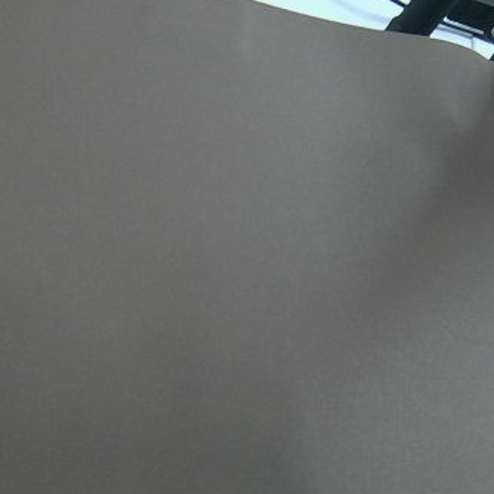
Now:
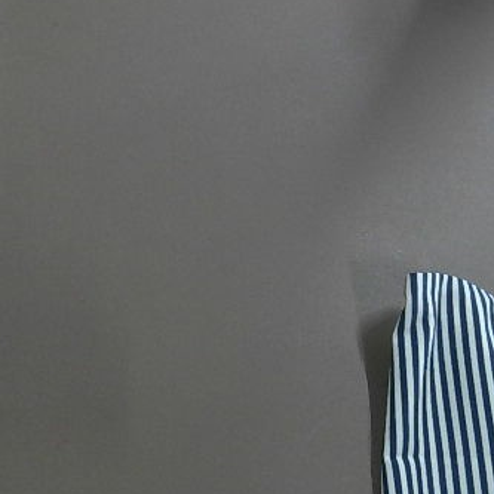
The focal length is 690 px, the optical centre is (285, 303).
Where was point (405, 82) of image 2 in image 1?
[411, 290]
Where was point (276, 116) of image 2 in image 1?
[196, 327]
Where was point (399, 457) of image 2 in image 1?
out of view
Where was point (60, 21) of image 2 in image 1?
out of view
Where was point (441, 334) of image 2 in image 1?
out of view
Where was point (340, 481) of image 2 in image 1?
out of view
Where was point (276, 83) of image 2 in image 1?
[207, 274]
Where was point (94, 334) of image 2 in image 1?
out of view
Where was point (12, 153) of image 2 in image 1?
out of view
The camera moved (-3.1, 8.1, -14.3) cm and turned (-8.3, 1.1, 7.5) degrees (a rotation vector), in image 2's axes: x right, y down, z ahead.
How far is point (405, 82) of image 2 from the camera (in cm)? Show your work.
Match in image 1: (411, 290)
Lens distortion: small
With the camera's turn undone = (411, 290) rotated by (8.3, -1.1, -7.5) degrees = (390, 174)
Disparity in y = 174 - 82 = 92 px
Pixels from centre = 174 - 303 = -129 px
Depth = (focal length × move down - pixels from centre × move ahead) / disparity = (690 × 8.1 - (-129) × (-14.3)) / 92 = (5589 - 1844.7) / 92 = 3744.3 / 92 = 40.7 cm
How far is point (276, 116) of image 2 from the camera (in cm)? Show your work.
Match in image 1: (196, 327)
Lens distortion: small
With the camera's turn undone = (196, 327) rotated by (8.3, -1.1, -7.5) degrees = (179, 239)
Disparity in y = 239 - 116 = 123 px
Pixels from centre = 239 - 303 = -64 px
Depth = (focal length × move down - pixels from centre × move ahead) / disparity = (690 × 8.1 - (-64) × (-14.3)) / 123 = (5589 - 915.2) / 123 = 4673.8 / 123 = 38.0 cm
